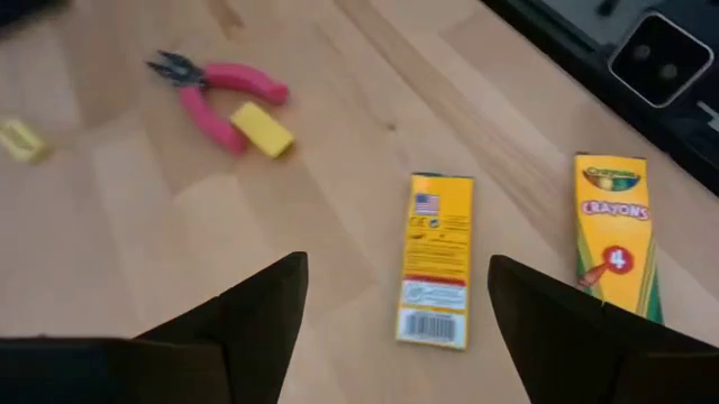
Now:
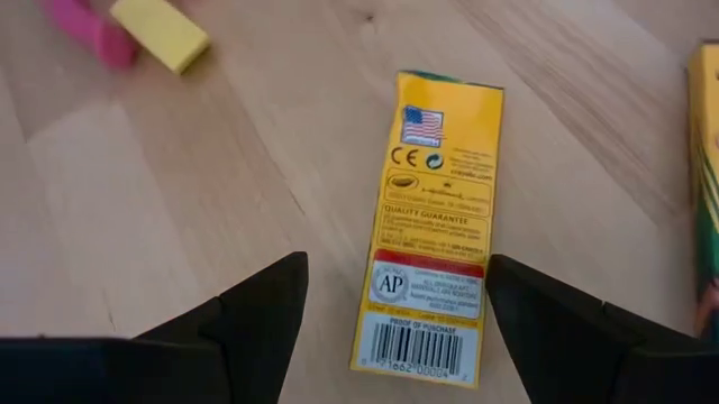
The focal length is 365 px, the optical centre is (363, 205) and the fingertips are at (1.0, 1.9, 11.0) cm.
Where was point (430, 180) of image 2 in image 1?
[432, 234]
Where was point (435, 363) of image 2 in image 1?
[441, 335]
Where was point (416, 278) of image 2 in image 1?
[428, 289]
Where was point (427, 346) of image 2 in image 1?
[436, 326]
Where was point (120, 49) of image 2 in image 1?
[237, 142]
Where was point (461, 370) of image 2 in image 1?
[456, 338]
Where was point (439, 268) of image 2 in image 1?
[440, 282]
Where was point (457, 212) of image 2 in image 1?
[449, 250]
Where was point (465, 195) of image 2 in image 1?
[453, 241]
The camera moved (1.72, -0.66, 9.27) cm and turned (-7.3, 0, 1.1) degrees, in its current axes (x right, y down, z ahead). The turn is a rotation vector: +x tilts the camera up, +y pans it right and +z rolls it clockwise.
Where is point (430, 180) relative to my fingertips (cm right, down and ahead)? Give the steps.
Match in image 1: (432, 234)
Lens distortion: small
Without the rotation = (432, 234) rotated by (7.3, 0, -1.1) degrees = (432, 186)
Shift in y = 186 - 180 = 6 px, too small to triangulate
Depth ≈ 11.6 cm
Right of the camera = (x - centre x) * depth / focal length = (430 - 363) * 11.6 / 365 = 2.1 cm
Down from the camera = (y - centre y) * depth / focal length = (180 - 205) * 11.6 / 365 = -0.8 cm
Offset = (right, down, depth) - fingertips = (2.1, -0.8, 11.6) - (1.0, 1.9, 11.0) = (1.1, -2.7, 0.6) cm
Would closing now pinch that exact spot? no
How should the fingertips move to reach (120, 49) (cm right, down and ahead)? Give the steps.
Match in image 1: (237, 142)
Lens distortion: small
Without the rotation = (237, 142) rotated by (7.3, 0, -1.1) degrees = (231, 95)
Shift in x = 231 - 120 = 111 px
Pixels from centre = 231 - 363 = -132 px
Depth = (focal length * move right - pixels from centre * move ahead) / shift = (365 * 1.72 - (-132) * 9.27) / 111 = (627.8 - (-1223.64)) / 111 = 1851.44 / 111 = 16.7 cm
Right of the camera = (x - centre x) * depth / focal length = (120 - 363) * 16.7 / 365 = -11.1 cm
Down from the camera = (y - centre y) * depth / focal length = (49 - 205) * 16.7 / 365 = -7.1 cm
Offset = (right, down, depth) - fingertips = (-11.1, -7.1, 16.7) - (1.0, 1.9, 11.0) = (-12.1, -9.0, 5.7) cm
Would closing now pinch that exact spot? no
